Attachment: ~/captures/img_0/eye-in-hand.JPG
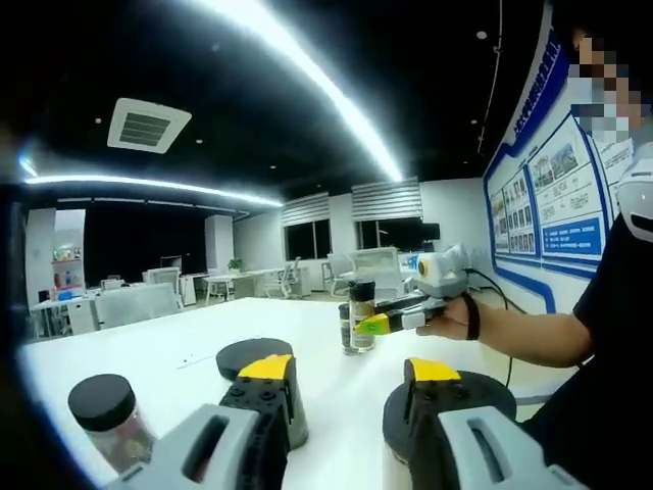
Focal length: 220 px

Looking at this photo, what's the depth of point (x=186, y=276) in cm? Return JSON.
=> {"answer_cm": 440}
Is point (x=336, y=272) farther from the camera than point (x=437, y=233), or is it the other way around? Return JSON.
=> {"answer": "point (x=437, y=233)"}
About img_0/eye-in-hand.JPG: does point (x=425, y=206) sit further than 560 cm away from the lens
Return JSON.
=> {"answer": false}
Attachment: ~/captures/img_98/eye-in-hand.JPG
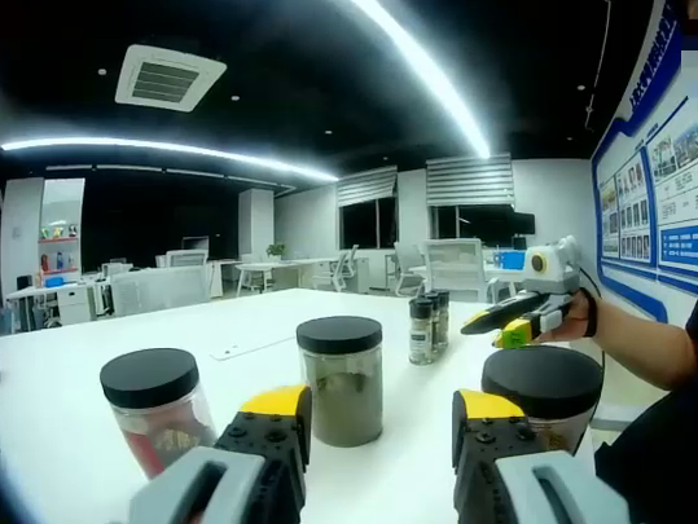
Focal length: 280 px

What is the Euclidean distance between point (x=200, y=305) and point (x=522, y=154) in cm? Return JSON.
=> {"answer_cm": 484}
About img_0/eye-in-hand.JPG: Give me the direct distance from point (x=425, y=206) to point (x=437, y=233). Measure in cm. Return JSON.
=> {"answer_cm": 62}
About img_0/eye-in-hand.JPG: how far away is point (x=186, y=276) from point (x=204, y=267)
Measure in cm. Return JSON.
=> {"answer_cm": 95}
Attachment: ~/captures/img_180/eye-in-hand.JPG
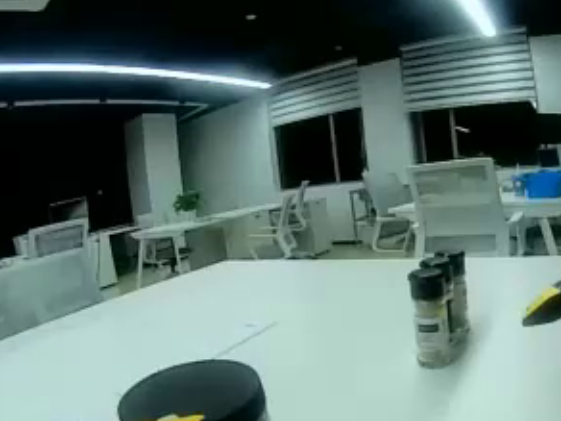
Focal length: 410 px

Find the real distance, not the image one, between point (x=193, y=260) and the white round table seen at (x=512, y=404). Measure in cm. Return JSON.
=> {"answer_cm": 420}
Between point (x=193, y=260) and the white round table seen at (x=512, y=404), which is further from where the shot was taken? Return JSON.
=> {"answer": "point (x=193, y=260)"}
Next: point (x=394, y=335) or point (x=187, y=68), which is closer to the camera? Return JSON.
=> {"answer": "point (x=394, y=335)"}
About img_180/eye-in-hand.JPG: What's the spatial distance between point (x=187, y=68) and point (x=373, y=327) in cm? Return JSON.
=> {"answer_cm": 439}
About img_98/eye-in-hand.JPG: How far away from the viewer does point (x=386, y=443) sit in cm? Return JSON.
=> {"answer_cm": 23}
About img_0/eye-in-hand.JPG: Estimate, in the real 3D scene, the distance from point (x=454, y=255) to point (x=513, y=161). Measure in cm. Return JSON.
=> {"answer_cm": 311}
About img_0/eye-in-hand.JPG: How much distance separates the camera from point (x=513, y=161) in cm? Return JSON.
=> {"answer_cm": 202}
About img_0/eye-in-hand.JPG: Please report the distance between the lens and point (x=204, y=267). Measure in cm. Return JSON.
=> {"answer_cm": 533}
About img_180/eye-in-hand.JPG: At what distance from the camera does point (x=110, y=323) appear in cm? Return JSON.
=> {"answer_cm": 79}
